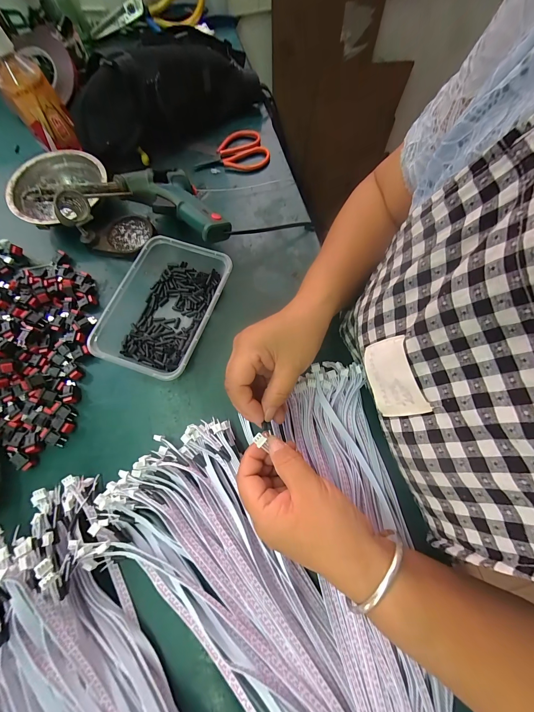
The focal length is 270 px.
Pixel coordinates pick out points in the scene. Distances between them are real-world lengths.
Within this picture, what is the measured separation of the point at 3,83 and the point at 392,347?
557mm

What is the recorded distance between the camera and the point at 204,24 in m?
0.423

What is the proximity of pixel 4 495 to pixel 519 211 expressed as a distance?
47.2 centimetres

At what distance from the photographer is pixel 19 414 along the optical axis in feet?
0.962

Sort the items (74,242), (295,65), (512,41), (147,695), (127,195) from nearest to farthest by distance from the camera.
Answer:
(512,41) → (147,695) → (127,195) → (74,242) → (295,65)

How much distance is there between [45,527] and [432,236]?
0.398 metres

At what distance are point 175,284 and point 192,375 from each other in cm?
12.1

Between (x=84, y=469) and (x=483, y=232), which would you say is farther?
(x=84, y=469)

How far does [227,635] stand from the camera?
0.754 ft

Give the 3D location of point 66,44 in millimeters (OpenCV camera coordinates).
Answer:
(-329, -509, 444)

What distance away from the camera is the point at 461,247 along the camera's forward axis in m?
0.170

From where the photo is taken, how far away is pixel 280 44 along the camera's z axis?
542mm

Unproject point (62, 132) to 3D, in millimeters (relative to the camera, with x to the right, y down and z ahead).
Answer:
(-295, -323, 392)

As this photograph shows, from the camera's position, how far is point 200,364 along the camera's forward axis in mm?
328

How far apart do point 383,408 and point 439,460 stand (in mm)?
50

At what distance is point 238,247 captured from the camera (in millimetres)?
372

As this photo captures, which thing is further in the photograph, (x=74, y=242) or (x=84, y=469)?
(x=74, y=242)

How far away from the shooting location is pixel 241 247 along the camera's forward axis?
373 mm

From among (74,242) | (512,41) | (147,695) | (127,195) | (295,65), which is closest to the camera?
(512,41)

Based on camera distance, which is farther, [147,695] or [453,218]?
[147,695]

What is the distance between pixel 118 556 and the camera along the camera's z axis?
24.9cm

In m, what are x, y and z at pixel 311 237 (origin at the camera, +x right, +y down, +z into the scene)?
(0.063, -0.165, 0.378)

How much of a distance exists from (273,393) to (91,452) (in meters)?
0.214
